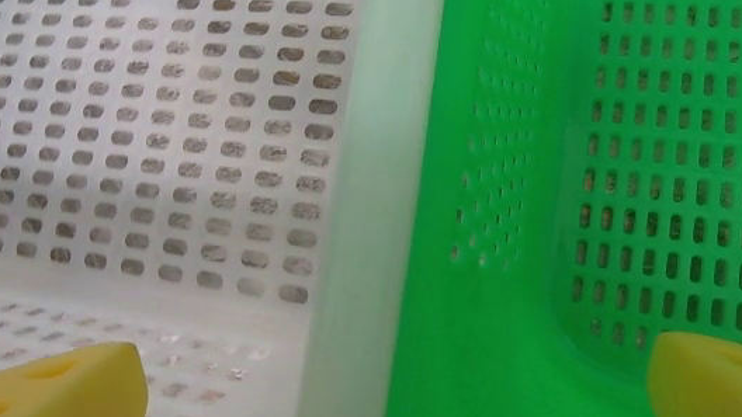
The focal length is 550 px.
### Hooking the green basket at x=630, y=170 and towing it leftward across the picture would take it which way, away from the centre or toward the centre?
toward the centre

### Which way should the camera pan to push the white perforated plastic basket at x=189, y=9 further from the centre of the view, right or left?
right

